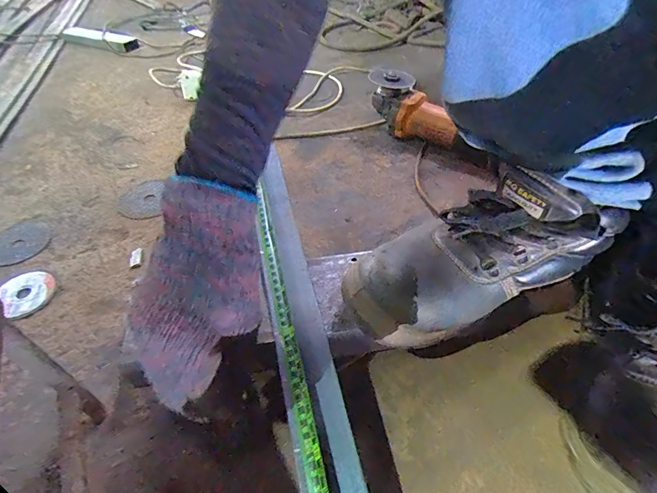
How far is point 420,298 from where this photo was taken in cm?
31.0

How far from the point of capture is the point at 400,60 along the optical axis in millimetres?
1090

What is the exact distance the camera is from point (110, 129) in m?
0.74

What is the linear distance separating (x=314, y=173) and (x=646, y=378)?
0.49 meters

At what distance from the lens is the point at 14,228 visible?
0.55m

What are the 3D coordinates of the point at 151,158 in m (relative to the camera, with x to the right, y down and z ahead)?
(-0.309, -0.154, 0.674)

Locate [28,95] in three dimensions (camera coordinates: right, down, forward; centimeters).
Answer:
(-71.3, -36.0, 91.7)

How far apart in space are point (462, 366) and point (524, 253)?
137mm

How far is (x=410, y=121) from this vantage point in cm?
67.3

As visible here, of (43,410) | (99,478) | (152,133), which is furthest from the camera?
(152,133)

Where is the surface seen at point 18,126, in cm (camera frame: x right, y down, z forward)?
(-63.6, -24.6, 79.3)

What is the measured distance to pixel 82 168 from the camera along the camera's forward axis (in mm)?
654

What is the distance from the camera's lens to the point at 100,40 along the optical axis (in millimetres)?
1056

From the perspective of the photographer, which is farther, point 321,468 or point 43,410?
point 43,410

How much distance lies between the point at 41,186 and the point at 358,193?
1.678ft

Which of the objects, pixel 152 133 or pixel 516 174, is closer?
pixel 516 174

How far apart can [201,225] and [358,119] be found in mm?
615

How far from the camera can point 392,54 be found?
42.86 inches

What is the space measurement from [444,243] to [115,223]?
1.517 ft

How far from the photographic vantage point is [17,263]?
19.68 inches

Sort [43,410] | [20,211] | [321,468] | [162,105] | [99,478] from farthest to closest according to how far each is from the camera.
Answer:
1. [162,105]
2. [20,211]
3. [43,410]
4. [99,478]
5. [321,468]

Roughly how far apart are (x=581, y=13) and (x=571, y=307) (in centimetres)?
34.0

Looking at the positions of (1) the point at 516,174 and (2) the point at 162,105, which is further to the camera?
(2) the point at 162,105
